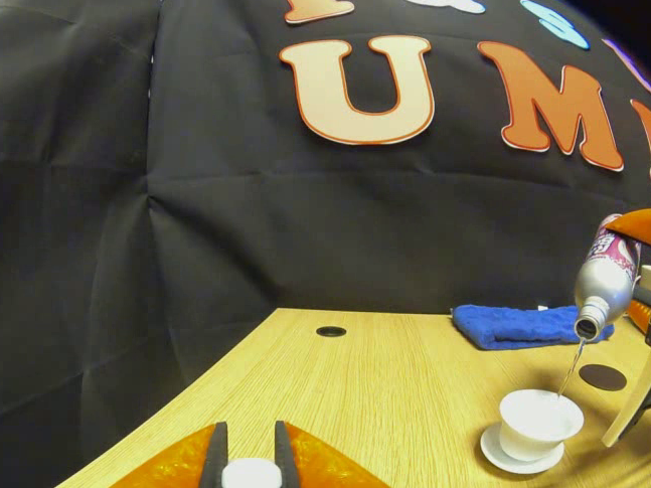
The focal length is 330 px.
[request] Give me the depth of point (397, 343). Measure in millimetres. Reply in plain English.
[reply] The depth of point (397, 343) is 530 millimetres.
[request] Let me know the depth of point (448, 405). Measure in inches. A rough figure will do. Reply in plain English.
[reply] The camera sees point (448, 405) at a depth of 12 inches.
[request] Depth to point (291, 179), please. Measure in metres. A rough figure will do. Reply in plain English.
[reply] The estimated depth of point (291, 179) from the camera is 0.65 metres.
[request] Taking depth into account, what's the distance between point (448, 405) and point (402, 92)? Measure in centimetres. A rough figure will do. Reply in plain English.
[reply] Point (448, 405) and point (402, 92) are 63 centimetres apart.
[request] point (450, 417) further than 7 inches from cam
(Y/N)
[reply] Y.
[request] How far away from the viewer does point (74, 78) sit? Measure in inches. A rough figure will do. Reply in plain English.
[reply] Along the camera's viewing axis, point (74, 78) is 14 inches out.
